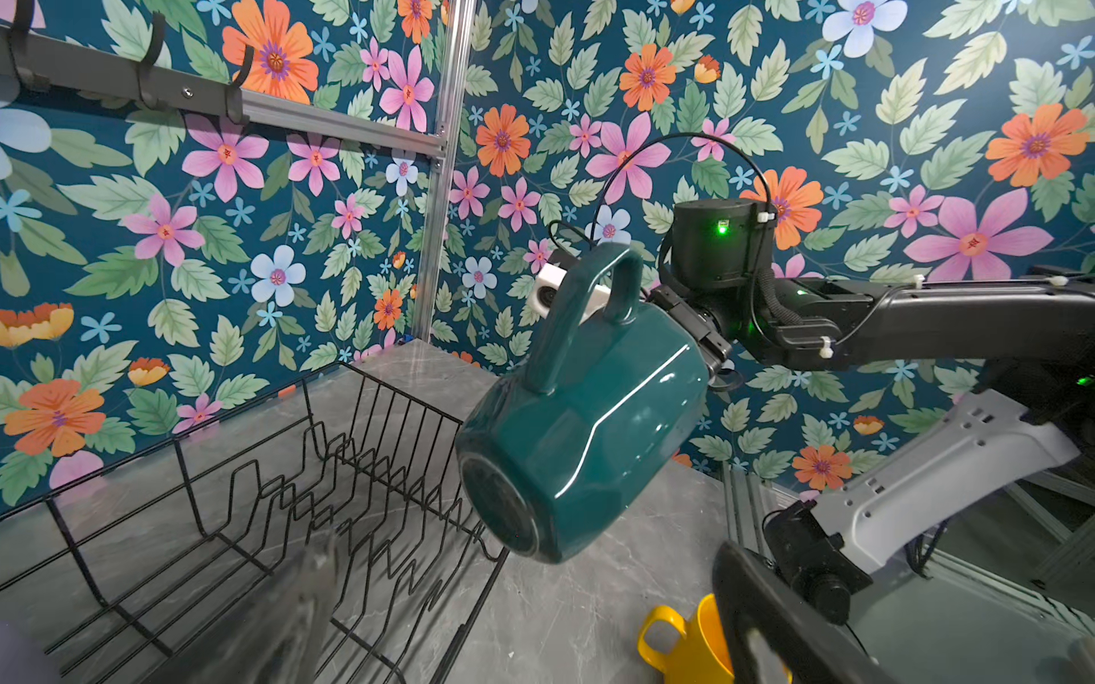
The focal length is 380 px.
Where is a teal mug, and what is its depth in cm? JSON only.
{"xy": [575, 428], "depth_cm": 14.1}
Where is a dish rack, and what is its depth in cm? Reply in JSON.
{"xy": [146, 545], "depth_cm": 38.6}
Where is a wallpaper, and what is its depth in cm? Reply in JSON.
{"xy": [910, 117], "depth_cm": 52.4}
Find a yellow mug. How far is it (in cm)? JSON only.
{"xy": [697, 661], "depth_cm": 34.3}
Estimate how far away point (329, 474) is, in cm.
51.4
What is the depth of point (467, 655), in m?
0.371
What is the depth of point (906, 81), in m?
0.515
